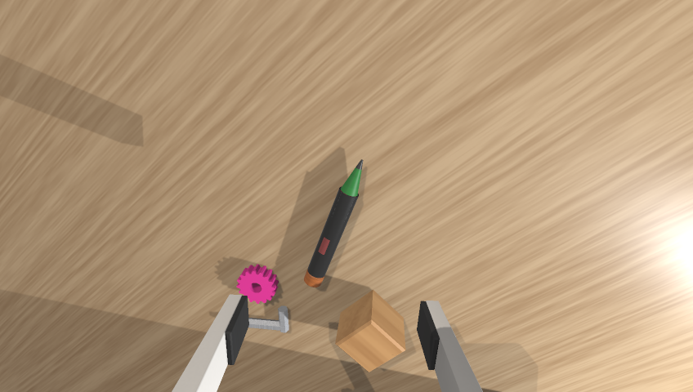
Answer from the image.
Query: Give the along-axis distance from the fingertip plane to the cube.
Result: Approx. 4.3 cm.
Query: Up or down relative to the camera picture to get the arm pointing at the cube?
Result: It has to go down to point at the cube.
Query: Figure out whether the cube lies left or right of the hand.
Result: From what I can see, right.
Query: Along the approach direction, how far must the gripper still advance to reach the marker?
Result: About 6.0 cm.
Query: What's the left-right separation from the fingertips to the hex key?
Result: About 4.5 cm left.
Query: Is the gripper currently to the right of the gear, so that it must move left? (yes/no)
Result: Yes.
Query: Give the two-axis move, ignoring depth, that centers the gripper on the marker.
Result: That's 0.2 cm left and 0.9 cm up.
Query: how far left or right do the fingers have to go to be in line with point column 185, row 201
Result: Around 9.2 cm left.
